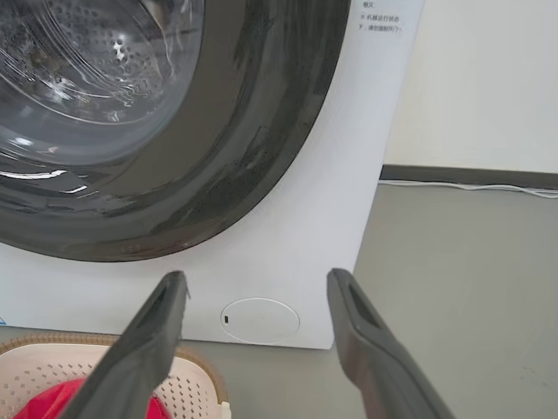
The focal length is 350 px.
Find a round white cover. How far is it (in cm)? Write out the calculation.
Location: (259, 320)
Endpoints: (221, 321), (299, 321)
Apparent size = 299 - 221 = 78 px
True size ≈ 11.1 cm
Distance = focal length × true size / apparent size = 350 × 11.1 / 78 = 49.8 cm
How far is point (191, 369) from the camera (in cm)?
38.6
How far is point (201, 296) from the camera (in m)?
0.461
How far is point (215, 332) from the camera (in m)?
0.512
